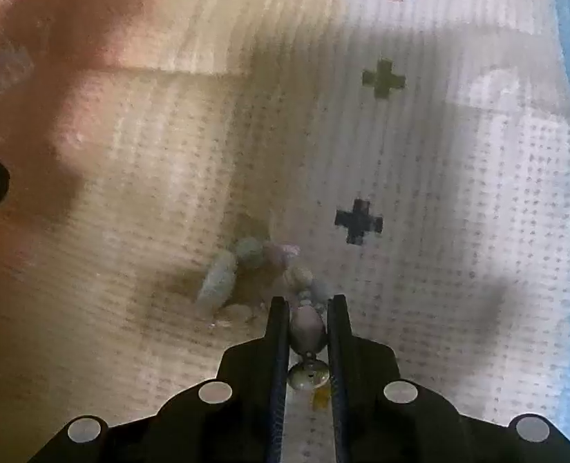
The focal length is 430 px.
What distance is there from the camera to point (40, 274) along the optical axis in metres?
0.148

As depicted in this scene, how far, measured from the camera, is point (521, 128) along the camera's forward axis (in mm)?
141

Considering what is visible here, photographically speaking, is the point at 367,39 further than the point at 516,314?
Yes

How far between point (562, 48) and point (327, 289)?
153 millimetres

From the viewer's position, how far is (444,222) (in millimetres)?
139

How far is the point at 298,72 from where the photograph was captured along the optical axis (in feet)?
0.522

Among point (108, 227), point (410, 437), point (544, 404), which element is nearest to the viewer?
point (410, 437)

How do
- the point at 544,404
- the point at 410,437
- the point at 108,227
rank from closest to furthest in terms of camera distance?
1. the point at 410,437
2. the point at 544,404
3. the point at 108,227

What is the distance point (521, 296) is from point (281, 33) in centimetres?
13.9

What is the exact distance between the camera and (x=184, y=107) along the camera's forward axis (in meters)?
0.161

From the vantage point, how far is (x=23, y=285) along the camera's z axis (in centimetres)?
14.7

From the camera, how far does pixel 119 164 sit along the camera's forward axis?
15.8 centimetres

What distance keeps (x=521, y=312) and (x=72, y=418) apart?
6.55 inches

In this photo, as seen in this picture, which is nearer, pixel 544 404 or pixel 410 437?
pixel 410 437

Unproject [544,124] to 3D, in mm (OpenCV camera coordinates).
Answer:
(101, -41, 140)

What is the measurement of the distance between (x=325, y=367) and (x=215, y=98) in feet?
0.355

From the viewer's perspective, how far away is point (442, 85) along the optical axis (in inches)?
5.91

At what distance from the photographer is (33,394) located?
0.448ft

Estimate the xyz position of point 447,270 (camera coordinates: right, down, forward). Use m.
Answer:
(0.054, 0.014, 0.135)

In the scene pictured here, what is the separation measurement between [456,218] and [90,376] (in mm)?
143

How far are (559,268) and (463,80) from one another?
0.081 meters

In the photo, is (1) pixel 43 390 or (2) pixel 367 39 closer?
(1) pixel 43 390

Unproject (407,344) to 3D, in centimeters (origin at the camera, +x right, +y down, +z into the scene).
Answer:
(3.9, 3.7, 13.1)
